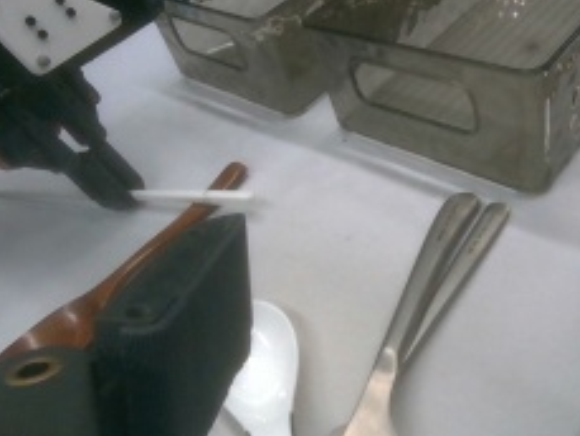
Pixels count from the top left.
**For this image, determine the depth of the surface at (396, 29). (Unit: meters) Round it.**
~0.37 meters.

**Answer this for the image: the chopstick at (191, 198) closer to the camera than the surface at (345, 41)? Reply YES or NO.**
NO.

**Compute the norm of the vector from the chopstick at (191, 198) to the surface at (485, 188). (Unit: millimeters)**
~180 millimeters.

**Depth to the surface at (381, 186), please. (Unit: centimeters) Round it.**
~31 centimeters.

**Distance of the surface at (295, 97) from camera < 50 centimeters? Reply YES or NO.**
YES.

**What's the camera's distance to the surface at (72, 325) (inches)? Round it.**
~12 inches.

